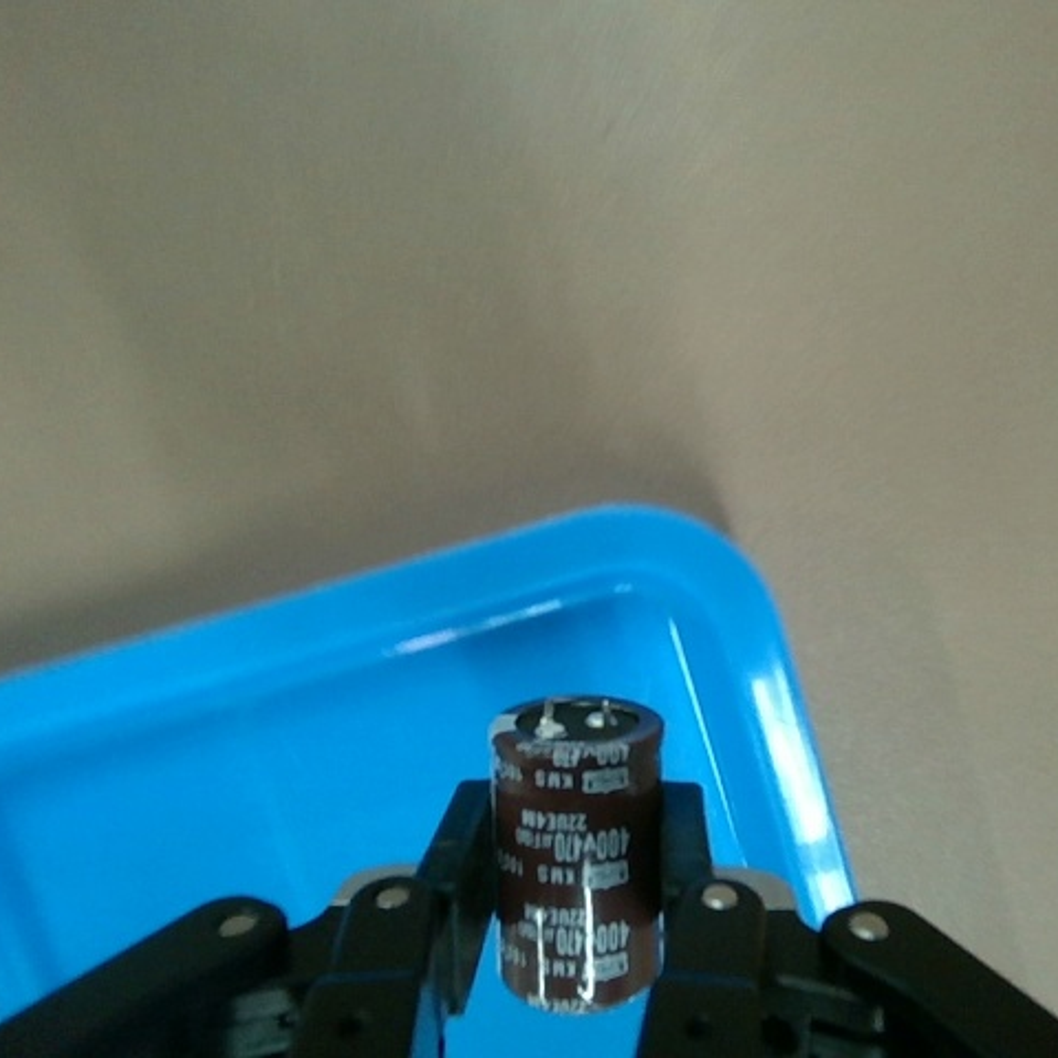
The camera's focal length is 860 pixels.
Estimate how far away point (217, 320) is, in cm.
21.6
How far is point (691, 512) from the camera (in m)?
0.220
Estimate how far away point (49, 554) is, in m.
0.224
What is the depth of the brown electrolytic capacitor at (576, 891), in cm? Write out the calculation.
True size ≈ 5.1 cm
Edge pixels: (576, 697), (576, 1012)
Apparent size = 1012 - 697 = 315 px
Distance = focal length × true size / apparent size = 860 × 5.1 / 315 = 13.9 cm
